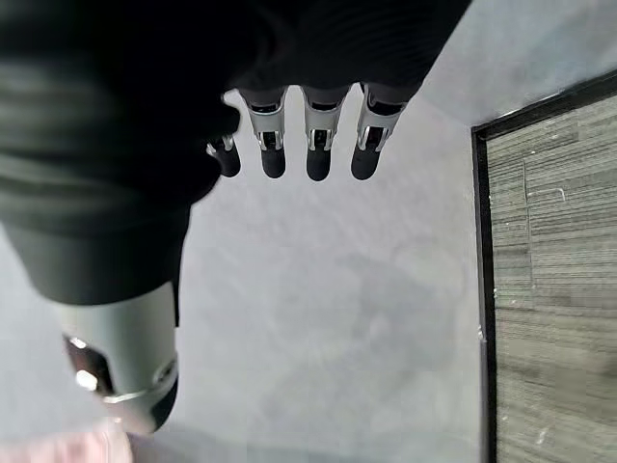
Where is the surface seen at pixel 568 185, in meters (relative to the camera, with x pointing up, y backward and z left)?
(0.109, -0.557, -0.502)

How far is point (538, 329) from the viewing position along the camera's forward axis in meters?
0.566

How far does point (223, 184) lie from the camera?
376mm

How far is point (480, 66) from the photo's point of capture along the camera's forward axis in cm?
49.7

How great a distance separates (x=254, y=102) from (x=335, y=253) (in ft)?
1.099

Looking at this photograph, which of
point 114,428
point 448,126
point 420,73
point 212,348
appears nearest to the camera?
point 420,73

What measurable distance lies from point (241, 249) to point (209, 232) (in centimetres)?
4.4

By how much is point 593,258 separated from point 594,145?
0.200m

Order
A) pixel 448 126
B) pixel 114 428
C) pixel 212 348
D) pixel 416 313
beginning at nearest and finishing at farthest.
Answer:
pixel 114 428 < pixel 212 348 < pixel 416 313 < pixel 448 126

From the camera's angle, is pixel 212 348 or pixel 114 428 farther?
pixel 212 348

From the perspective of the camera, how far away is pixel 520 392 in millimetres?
574

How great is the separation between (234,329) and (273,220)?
14.7 cm

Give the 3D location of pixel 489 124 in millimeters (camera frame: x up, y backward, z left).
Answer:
(252, -641, -410)

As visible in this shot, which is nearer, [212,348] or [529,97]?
[212,348]

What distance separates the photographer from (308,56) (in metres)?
0.074

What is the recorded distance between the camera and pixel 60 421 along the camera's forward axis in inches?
11.01

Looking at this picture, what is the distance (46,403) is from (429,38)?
38.2 cm

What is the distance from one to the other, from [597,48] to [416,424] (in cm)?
63.1

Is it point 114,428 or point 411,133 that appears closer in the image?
point 114,428

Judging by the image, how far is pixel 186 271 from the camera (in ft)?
1.137

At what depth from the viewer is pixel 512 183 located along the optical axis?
643 mm

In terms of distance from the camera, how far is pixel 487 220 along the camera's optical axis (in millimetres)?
657

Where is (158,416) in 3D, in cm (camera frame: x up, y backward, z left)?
(-4.5, -8.0, 3.5)
